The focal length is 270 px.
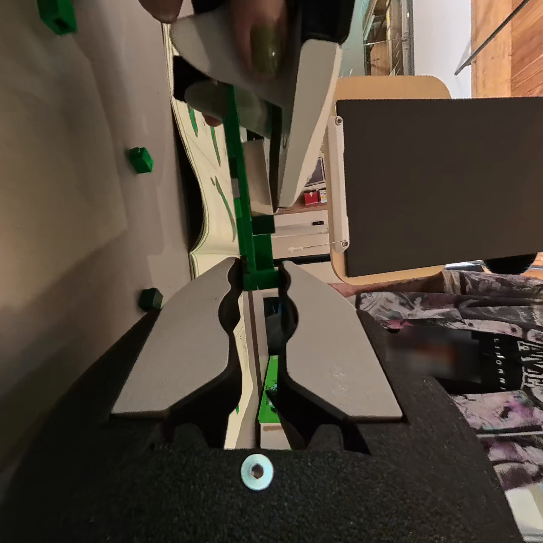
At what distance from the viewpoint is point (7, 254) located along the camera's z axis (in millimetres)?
75

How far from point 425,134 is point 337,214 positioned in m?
0.213

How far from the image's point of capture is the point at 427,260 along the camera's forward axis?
1.695 feet

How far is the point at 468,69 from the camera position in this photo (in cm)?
357.2

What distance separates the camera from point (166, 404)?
0.202ft

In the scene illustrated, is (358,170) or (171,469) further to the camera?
(358,170)

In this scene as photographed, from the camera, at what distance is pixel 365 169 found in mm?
471

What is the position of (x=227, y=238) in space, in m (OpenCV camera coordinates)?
(-0.045, -0.032, 0.277)

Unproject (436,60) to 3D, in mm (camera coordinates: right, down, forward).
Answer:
(2015, -2555, 3561)

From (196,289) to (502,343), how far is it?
75.0 centimetres

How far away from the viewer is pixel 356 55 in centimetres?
382.3

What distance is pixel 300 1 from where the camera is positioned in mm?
94

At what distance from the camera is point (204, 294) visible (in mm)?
99

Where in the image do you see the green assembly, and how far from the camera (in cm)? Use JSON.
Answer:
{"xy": [244, 225], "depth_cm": 11.8}

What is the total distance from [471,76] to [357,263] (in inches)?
176.48

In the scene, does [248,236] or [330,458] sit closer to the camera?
[330,458]

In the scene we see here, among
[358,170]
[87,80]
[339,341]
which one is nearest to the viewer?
[339,341]

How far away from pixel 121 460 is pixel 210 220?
7.36 inches
